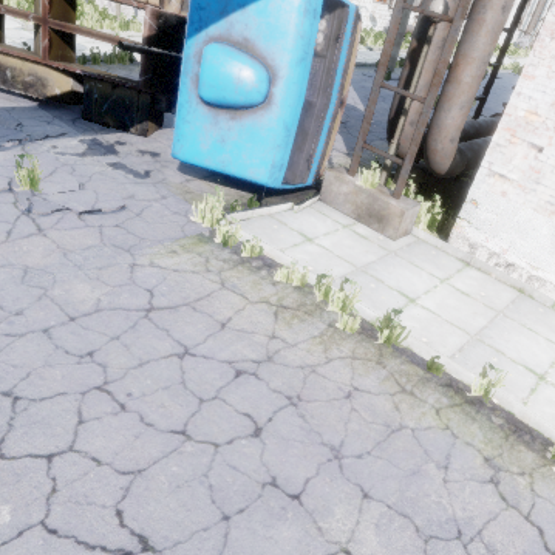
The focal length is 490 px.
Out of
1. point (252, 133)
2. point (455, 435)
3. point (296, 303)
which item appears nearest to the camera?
point (455, 435)

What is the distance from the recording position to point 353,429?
4.83 metres

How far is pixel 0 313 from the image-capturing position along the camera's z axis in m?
5.35

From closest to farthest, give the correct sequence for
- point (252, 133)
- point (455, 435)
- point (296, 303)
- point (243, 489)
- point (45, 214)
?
1. point (243, 489)
2. point (455, 435)
3. point (296, 303)
4. point (45, 214)
5. point (252, 133)

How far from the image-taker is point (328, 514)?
395 centimetres

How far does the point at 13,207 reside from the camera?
725 centimetres

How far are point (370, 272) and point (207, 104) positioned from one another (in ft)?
11.6

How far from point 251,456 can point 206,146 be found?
5319 mm

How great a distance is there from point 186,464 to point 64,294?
2.74 metres

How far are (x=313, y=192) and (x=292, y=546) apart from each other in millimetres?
7328

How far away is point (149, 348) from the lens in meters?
5.30

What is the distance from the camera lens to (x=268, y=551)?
359cm

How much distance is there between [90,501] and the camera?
371 cm

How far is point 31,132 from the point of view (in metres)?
9.68

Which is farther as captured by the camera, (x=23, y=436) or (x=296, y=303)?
(x=296, y=303)

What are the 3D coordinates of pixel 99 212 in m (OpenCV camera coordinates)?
(-2.62, -0.90, 7.61)

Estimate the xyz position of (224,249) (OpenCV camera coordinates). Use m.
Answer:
(-0.76, -0.35, 7.40)

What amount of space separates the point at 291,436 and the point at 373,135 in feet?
37.8

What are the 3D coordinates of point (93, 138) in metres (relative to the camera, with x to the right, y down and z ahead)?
(-3.50, -2.57, 10.03)

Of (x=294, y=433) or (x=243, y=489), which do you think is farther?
(x=294, y=433)

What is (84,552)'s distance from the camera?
11.0ft

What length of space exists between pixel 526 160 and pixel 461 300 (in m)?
2.40

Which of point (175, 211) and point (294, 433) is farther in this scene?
point (175, 211)
